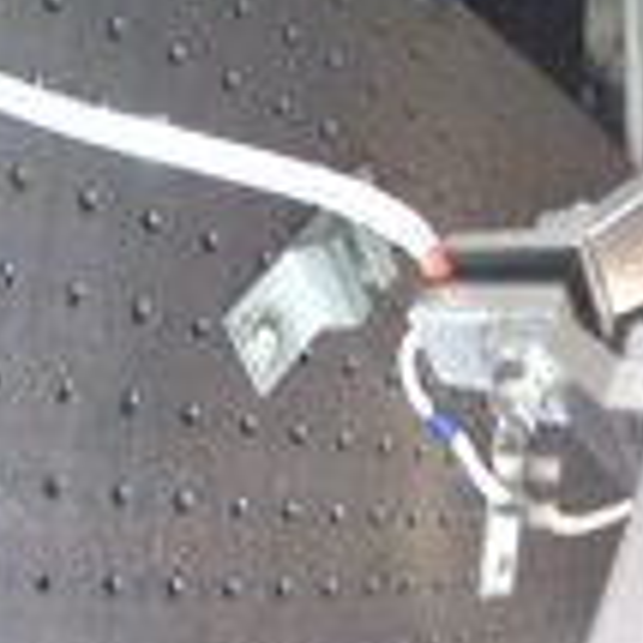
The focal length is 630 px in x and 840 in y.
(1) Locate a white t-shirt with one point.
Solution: I don't see a white t-shirt.
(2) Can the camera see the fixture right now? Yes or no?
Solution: Yes.
